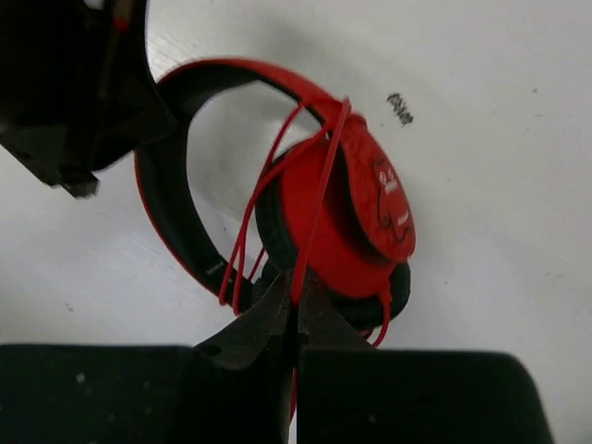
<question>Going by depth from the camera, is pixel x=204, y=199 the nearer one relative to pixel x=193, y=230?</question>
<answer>nope</answer>
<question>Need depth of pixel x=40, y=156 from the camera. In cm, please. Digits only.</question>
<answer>17</answer>
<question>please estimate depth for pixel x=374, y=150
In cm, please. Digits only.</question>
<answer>20</answer>
